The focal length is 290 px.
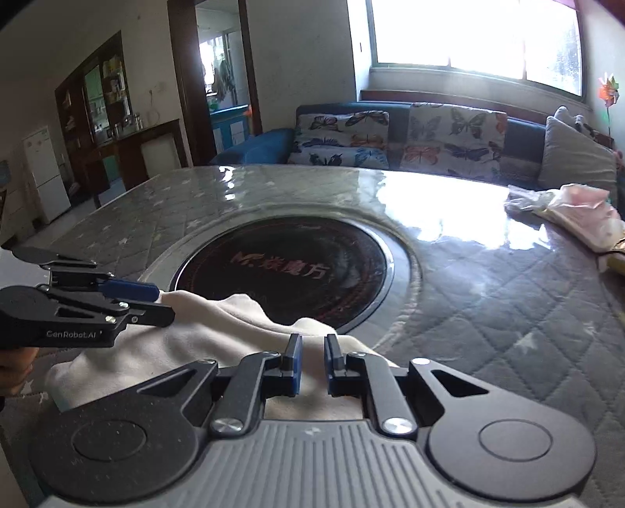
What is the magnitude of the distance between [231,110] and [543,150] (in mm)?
3315

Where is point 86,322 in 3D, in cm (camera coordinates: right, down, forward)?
(-13.6, 3.1, 13.2)

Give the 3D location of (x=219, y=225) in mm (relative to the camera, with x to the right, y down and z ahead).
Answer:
(-137, -65, 404)

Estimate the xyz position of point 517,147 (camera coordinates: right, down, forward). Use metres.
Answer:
(1.263, -0.756, 1.345)

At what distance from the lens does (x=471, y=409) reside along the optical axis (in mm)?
57

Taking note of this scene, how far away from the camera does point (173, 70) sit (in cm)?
202.9

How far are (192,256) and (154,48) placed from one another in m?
3.040

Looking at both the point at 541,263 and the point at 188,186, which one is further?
the point at 188,186

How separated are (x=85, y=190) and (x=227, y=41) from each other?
3.063m

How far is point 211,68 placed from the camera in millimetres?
3181

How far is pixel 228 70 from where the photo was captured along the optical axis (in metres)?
3.363

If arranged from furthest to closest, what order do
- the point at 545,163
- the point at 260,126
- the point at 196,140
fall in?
1. the point at 196,140
2. the point at 260,126
3. the point at 545,163

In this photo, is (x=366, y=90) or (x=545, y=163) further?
(x=366, y=90)

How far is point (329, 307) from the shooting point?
25.1 cm

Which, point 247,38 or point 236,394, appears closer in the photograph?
point 236,394

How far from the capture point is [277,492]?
0.124ft

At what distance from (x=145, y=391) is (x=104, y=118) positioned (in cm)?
511.1

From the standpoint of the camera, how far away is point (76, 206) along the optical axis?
124.84 inches

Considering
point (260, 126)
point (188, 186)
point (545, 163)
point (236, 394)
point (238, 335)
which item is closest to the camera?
point (236, 394)

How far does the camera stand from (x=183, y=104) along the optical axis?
2.220 m

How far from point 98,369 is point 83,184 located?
4.715m

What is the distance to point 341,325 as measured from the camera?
23.2 centimetres

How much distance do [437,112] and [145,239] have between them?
1.694m
